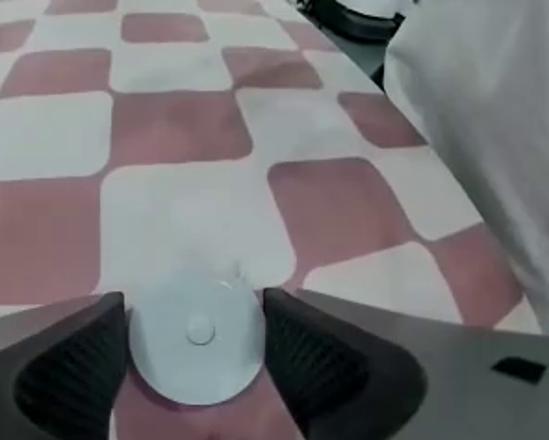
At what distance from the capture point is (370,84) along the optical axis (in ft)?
0.846

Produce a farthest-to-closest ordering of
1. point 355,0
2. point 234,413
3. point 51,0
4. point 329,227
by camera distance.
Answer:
point 355,0 → point 51,0 → point 329,227 → point 234,413

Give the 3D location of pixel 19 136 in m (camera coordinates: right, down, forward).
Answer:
(-0.147, -0.043, 0.114)

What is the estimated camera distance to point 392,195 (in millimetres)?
186

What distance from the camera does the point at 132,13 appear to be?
8.23 inches

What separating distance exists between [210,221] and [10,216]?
10.0 centimetres

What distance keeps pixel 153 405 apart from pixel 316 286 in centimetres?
8.6

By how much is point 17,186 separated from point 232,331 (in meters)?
0.125

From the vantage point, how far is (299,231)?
0.150 meters

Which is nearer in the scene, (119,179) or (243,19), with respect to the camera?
(119,179)

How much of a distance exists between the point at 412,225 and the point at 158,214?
151 millimetres

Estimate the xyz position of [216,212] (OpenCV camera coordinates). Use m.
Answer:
(-0.029, -0.003, 0.138)

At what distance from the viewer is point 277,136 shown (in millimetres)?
179

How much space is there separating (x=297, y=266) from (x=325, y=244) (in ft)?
0.069

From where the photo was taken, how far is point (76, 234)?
0.107m

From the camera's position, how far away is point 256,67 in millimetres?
214

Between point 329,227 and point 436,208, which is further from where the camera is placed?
point 436,208

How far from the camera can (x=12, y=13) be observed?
159 millimetres

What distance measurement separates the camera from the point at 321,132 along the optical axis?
19.5cm

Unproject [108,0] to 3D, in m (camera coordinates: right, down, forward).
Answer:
(-0.174, -0.243, 0.212)

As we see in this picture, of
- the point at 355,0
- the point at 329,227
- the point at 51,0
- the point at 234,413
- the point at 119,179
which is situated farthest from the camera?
the point at 355,0

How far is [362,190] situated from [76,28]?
11.02 inches

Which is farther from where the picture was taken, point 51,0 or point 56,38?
point 51,0
